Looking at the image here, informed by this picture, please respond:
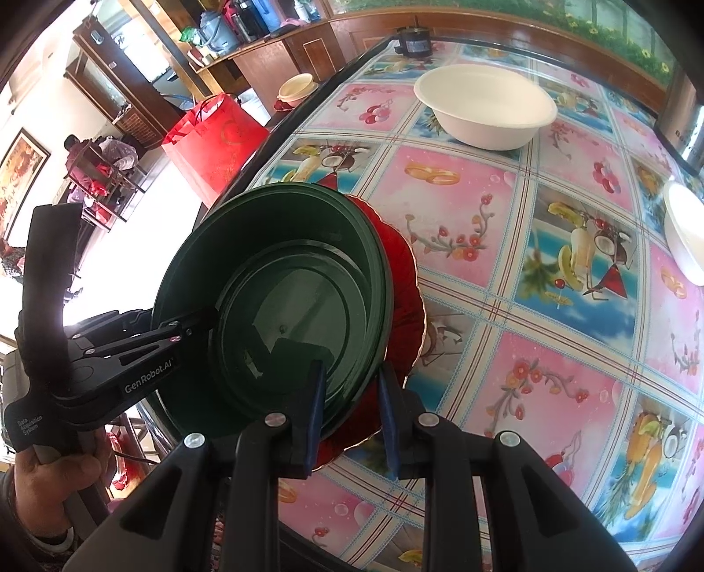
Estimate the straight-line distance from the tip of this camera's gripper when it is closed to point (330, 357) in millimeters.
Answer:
40

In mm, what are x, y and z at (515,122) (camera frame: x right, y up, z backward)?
(187, 196, -214)

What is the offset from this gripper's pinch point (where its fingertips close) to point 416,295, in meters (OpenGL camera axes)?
(0.035, 0.037, -0.014)

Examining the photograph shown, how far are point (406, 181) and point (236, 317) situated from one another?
0.188m

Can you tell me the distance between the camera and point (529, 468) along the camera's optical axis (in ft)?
0.167

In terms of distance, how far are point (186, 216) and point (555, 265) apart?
1978mm

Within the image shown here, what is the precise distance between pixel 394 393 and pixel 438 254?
135mm

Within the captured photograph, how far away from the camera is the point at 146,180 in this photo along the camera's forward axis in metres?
2.259

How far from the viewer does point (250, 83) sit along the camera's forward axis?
45.56 inches

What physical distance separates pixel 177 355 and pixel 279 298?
0.085 metres

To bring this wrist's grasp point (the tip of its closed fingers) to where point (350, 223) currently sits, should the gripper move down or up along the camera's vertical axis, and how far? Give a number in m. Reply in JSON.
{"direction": "up", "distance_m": 0.076}

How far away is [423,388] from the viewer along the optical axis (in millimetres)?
168

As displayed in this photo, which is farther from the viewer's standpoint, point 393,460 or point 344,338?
point 344,338

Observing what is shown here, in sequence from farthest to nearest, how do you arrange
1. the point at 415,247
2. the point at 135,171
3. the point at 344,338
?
the point at 135,171 → the point at 415,247 → the point at 344,338

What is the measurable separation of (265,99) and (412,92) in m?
1.480

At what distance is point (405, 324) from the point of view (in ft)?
0.460

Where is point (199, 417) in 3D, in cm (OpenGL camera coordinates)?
(-10.1, -8.1, -15.0)

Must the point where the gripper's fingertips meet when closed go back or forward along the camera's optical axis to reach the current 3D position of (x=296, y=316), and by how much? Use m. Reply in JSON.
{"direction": "forward", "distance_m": 0.056}

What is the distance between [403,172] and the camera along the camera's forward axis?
0.769 feet

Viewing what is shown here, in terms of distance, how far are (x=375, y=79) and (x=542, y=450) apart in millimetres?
495

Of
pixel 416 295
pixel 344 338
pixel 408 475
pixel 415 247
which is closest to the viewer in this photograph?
pixel 408 475

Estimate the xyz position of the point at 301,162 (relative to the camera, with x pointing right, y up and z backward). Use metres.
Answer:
(-0.056, 0.157, -0.284)

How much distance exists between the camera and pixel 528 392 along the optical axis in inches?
5.68

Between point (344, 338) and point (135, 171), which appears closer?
point (344, 338)

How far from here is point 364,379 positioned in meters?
0.109

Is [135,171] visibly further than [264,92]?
Yes

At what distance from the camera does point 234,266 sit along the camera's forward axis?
201 mm
